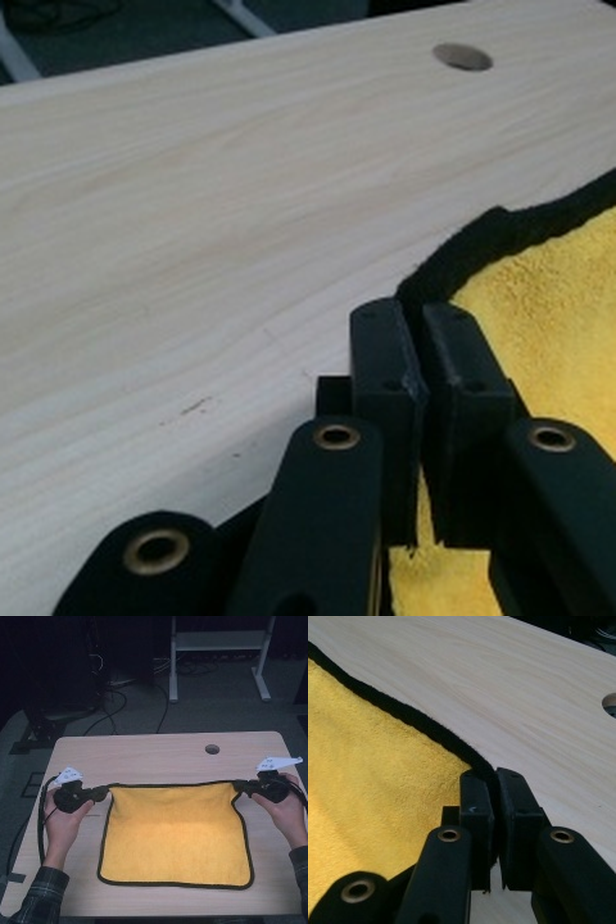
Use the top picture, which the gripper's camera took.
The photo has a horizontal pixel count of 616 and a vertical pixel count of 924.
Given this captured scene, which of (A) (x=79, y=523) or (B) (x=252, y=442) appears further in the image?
(B) (x=252, y=442)

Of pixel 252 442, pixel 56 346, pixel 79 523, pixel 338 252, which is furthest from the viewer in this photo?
pixel 338 252

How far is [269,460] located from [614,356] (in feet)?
0.474

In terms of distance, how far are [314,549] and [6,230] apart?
269 millimetres

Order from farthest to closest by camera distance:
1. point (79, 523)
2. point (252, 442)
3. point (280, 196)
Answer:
point (280, 196) → point (252, 442) → point (79, 523)

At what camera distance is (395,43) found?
0.451 metres

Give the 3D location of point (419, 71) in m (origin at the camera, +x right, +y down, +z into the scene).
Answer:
(0.084, -0.178, 0.421)

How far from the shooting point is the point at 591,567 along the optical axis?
0.160 ft

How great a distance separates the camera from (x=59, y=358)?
0.231 m

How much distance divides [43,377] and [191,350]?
0.182ft

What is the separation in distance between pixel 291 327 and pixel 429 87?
0.822 ft

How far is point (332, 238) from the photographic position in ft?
0.950

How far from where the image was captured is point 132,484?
0.651 ft

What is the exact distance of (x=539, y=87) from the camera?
42.2 cm

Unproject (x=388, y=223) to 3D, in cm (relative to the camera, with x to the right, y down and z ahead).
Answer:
(4.3, -4.5, 30.0)

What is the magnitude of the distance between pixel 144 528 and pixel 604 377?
0.211 metres

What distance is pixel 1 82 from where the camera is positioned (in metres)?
1.645

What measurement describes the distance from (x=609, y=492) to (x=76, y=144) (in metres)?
0.329

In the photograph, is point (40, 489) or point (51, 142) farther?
point (51, 142)

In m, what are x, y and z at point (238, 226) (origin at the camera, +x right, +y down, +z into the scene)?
(-0.034, -0.041, 0.290)

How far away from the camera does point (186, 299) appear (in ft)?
0.837

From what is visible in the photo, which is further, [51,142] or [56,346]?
[51,142]

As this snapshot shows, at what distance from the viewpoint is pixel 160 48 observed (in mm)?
1866
